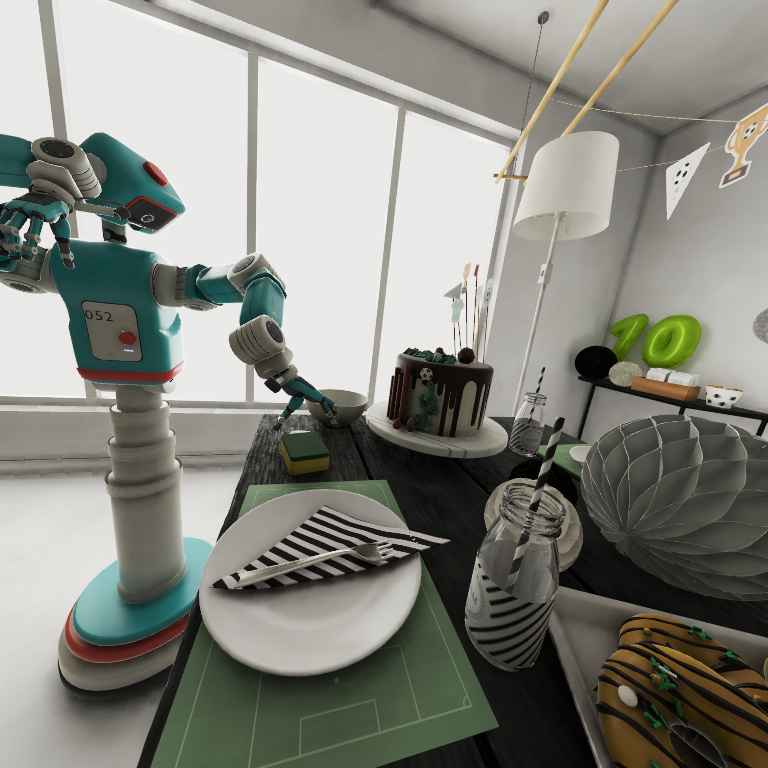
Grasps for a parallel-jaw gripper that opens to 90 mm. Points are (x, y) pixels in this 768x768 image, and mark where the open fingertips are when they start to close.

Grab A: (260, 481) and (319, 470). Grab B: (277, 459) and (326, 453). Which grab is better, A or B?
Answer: B

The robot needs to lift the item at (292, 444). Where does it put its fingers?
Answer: [[281, 473], [335, 464]]

